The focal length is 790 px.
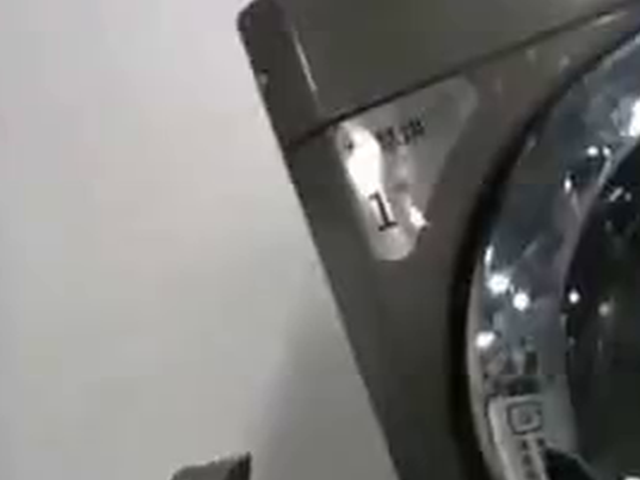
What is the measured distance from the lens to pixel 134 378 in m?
1.453

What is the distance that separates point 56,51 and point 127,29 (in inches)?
5.76

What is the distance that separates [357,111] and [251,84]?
89.9cm

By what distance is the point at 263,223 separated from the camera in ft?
4.820

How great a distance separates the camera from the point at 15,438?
1.466 metres

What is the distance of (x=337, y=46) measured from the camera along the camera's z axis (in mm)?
663

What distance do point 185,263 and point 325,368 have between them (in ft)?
1.071

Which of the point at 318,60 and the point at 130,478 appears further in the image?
the point at 130,478

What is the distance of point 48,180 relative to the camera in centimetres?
154.1

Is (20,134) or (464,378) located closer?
(464,378)

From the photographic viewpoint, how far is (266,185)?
4.854 ft

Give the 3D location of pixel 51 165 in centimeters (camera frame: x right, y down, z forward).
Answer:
(-50.8, -13.8, 154.5)

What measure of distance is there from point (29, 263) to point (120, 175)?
0.782ft

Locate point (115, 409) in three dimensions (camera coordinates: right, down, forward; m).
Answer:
(-0.371, 0.311, 1.448)

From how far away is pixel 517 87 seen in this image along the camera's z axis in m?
0.635

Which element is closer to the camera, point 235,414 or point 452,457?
point 452,457

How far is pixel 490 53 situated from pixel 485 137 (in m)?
0.069

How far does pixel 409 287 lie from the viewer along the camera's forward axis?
634 mm

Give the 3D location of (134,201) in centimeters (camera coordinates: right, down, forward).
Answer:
(-34.4, -6.9, 151.0)

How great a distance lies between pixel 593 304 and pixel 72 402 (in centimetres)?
111.4

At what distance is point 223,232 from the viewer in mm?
1476
